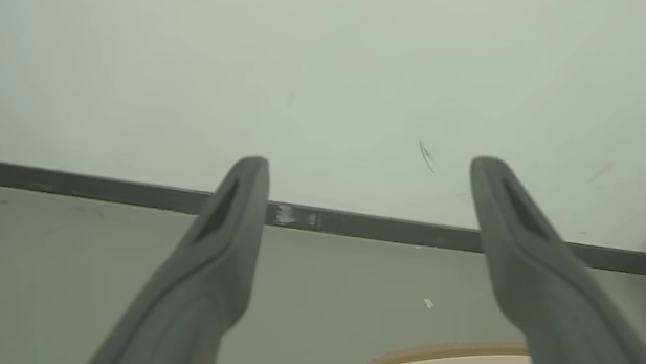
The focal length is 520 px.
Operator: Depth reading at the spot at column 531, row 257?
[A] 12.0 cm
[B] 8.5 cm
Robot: B
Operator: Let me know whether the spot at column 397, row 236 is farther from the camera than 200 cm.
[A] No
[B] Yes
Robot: A
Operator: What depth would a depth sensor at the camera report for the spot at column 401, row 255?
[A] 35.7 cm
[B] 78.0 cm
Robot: B
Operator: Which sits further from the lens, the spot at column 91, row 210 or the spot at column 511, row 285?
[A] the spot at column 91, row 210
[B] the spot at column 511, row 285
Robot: A
